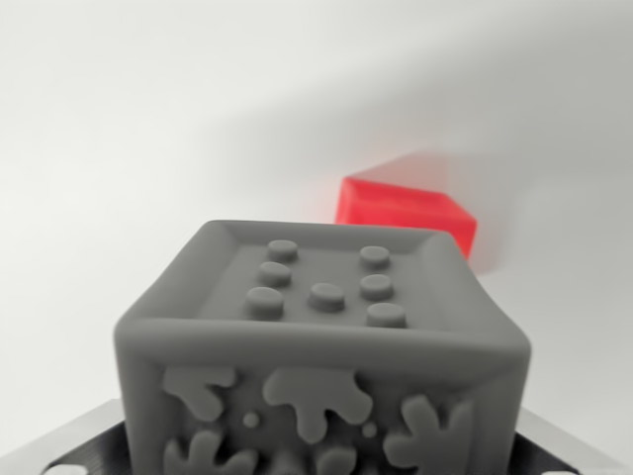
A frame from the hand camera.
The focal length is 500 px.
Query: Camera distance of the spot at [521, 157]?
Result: 25.5 cm
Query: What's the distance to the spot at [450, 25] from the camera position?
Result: 23.6 cm
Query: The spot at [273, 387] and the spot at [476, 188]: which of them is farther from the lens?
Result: The spot at [476, 188]
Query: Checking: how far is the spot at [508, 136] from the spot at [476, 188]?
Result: 3.0 cm
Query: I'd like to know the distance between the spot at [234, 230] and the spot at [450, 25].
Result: 18.2 cm
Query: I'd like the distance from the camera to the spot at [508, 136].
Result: 25.2 cm
